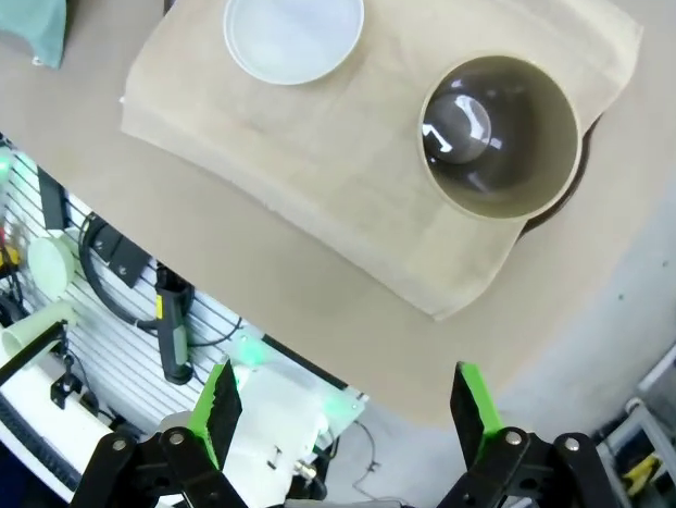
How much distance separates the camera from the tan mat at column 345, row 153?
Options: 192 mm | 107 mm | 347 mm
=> 347 mm
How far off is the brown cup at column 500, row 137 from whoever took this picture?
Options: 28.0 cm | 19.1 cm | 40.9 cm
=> 28.0 cm
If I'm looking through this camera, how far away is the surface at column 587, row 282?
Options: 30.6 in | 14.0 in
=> 14.0 in
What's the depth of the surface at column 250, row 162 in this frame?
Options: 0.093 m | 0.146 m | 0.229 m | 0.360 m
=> 0.360 m
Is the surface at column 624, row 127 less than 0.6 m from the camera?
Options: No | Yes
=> Yes
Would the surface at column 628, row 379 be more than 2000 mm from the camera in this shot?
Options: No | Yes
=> No
